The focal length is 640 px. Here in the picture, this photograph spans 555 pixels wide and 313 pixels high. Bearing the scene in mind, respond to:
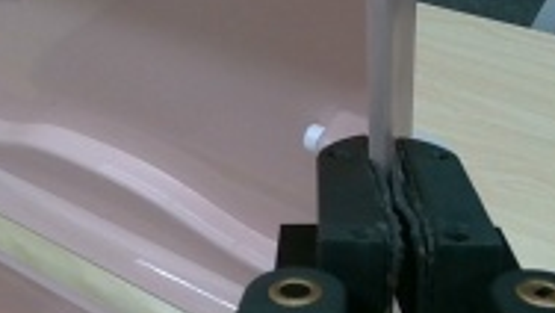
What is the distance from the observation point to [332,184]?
91 mm

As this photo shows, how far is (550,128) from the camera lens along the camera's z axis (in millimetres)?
422

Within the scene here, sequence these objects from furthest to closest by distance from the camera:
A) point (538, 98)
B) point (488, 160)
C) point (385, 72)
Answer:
1. point (538, 98)
2. point (488, 160)
3. point (385, 72)

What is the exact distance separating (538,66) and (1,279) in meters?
0.388

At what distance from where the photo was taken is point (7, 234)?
15.75 inches

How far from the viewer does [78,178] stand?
0.223 metres

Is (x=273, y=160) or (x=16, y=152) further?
(x=16, y=152)

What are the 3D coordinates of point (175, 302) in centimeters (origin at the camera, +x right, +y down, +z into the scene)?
(-3.2, 4.7, 21.0)

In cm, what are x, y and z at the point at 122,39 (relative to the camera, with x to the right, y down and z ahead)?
(-4.3, -3.3, 18.4)

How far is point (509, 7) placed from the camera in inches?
62.73

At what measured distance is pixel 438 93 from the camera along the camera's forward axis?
458mm

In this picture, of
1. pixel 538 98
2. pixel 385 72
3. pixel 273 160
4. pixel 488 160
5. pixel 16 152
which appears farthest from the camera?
pixel 538 98

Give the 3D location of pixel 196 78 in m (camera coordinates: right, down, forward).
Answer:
(-0.022, -0.021, 0.178)

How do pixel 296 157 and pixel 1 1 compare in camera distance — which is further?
pixel 1 1

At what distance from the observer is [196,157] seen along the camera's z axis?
0.646ft

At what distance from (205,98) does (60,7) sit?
0.051 m

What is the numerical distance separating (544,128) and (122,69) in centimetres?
32.3

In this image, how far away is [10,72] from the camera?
0.224 meters

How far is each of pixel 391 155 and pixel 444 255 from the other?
0.028 meters

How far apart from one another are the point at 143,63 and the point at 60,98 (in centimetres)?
4.7

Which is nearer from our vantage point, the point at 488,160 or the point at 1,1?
the point at 1,1

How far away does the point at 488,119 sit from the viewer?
1.423 ft

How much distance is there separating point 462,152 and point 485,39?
0.421 feet
